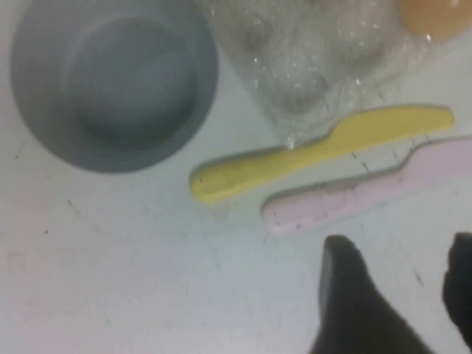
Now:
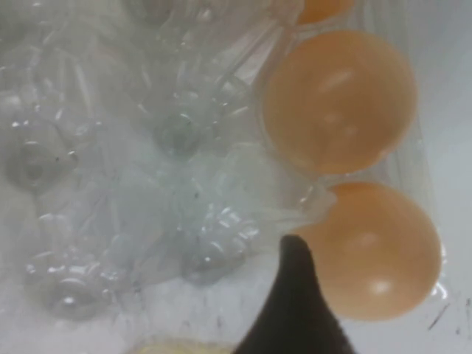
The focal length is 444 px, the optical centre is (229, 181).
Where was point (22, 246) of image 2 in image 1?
[256, 94]
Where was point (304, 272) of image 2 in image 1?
on the gripper
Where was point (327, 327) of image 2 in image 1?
on the gripper
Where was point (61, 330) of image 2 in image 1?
[290, 133]
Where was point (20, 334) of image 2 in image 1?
[270, 140]
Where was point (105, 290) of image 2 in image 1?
[307, 104]
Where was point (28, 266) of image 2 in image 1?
[263, 104]
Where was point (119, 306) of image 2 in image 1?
[317, 110]
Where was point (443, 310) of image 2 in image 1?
out of view
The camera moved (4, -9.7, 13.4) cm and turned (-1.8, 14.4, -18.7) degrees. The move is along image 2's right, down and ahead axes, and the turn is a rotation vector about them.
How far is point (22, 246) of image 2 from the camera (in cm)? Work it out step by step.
In image 1: (256, 94)
Lens distortion: small
Without the rotation = (256, 94) rotated by (1.8, -14.4, 18.7) degrees = (175, 74)
Disparity in y = 74 - 246 = -172 px
Pixels from centre = 74 - 181 = -107 px
Depth = (focal length * move down - pixels from centre * move ahead) / disparity = (444 * (-9.7) - (-107) * 13.4) / (-172) = (-4306.8 - (-1433.8)) / (-172) = -2873 / (-172) = 16.7 cm
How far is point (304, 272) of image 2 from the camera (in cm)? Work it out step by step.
In image 1: it moves with the camera, so can't triangulate
Depth: about 9.3 cm
